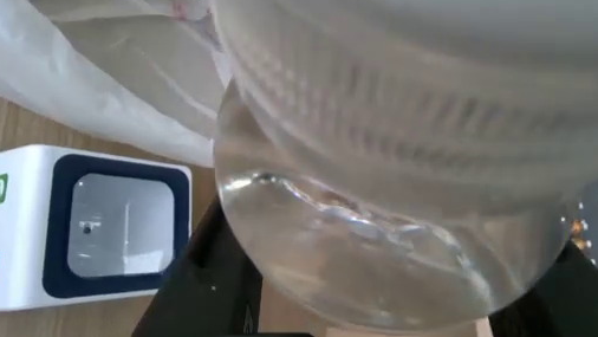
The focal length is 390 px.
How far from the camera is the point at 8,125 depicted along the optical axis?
287 millimetres

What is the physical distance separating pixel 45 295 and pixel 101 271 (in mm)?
35

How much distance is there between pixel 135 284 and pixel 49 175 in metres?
0.095

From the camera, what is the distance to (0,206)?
25.3 cm

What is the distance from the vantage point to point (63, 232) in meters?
0.257

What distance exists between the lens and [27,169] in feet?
0.821

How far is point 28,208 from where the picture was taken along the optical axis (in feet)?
0.808

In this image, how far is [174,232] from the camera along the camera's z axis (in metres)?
0.313

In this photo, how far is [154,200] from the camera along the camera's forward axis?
307mm

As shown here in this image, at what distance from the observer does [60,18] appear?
32.7 centimetres

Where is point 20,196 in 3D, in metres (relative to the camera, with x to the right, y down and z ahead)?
(-0.176, 0.018, 0.247)

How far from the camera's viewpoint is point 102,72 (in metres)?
0.279

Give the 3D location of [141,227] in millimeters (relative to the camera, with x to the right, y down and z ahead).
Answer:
(-121, 45, 296)

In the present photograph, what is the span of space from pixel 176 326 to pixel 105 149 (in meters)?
0.304

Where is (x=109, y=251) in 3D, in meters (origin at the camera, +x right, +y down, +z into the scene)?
(-0.136, 0.059, 0.277)

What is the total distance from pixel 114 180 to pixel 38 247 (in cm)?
6.4
